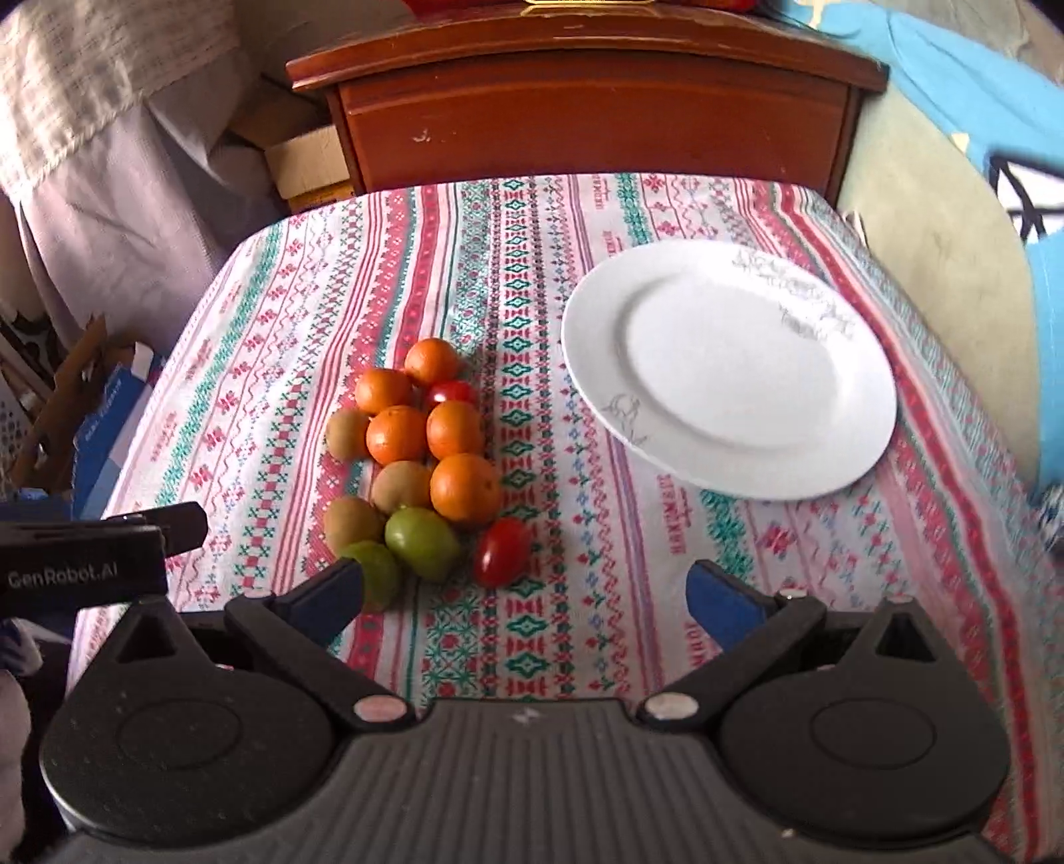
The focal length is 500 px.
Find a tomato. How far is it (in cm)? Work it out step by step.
Pixel: (504, 550)
Edges: (493, 587), (513, 517)
Size in pixels = √((513 − 493)² + (587 − 517)²) = 73 px
Actual size ≈ 3.1 cm
Depth = focal length × actual size / size in pixels = 500 × 3.1 / 73 = 21.2 cm
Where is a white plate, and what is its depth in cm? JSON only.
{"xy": [718, 358], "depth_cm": 26.6}
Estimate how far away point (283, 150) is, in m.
0.44
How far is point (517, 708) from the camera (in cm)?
5.7
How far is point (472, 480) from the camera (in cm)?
20.9
